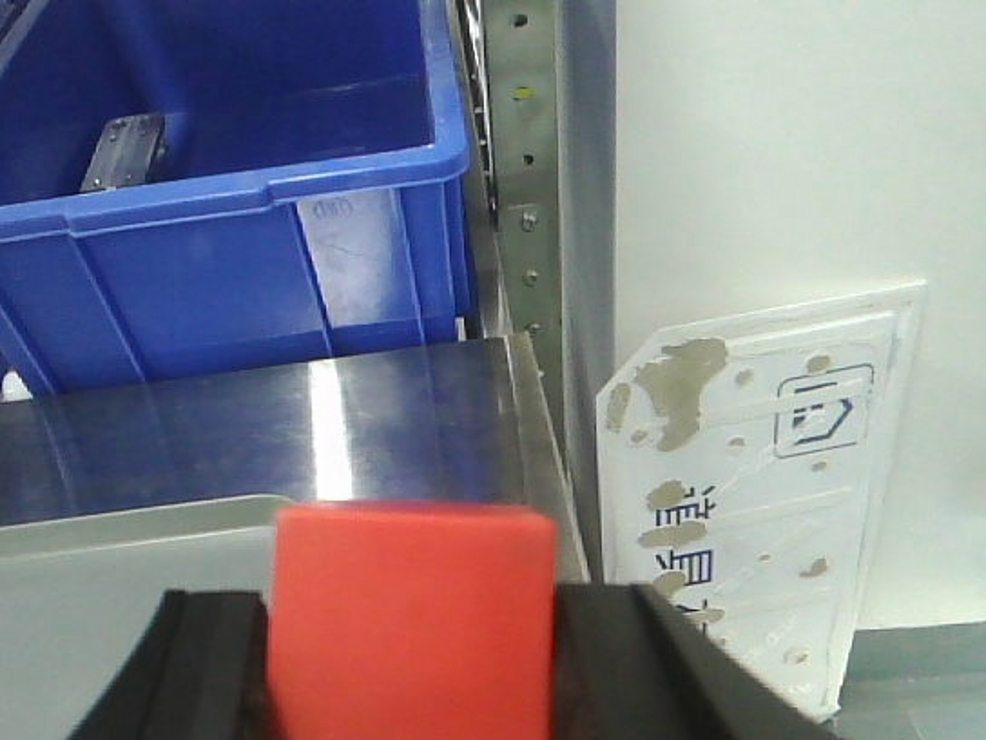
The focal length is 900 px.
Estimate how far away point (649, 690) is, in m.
0.095
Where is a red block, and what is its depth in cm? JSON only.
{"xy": [412, 615], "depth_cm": 11.0}
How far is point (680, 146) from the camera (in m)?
0.731
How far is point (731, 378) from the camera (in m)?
0.860
